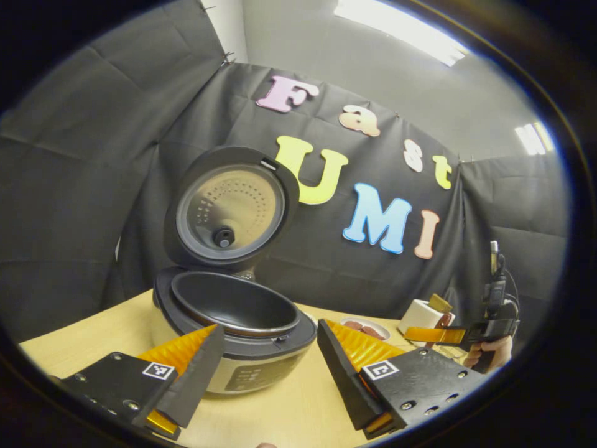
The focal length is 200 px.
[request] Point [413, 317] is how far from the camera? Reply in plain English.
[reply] The z-distance from the camera to point [413, 317] is 0.648 metres.
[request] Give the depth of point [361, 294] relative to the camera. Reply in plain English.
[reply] Judging by eye, point [361, 294] is 0.936 metres from the camera.
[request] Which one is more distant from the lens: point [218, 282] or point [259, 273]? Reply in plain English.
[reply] Seen from the camera, of point [218, 282] and point [259, 273] the further one is point [259, 273].
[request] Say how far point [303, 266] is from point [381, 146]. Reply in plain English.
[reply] Going straight from point [303, 266] to point [381, 146] covers 0.876 metres.
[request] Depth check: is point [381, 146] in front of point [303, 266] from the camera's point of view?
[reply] No.
